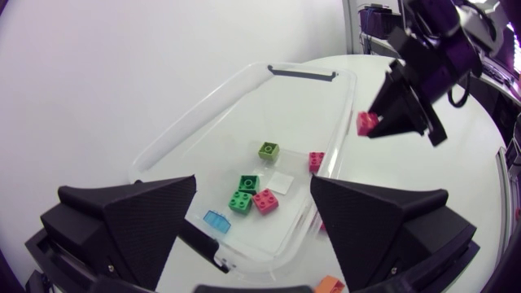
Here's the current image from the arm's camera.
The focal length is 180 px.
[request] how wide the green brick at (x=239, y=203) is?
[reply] I'd say 35 mm.
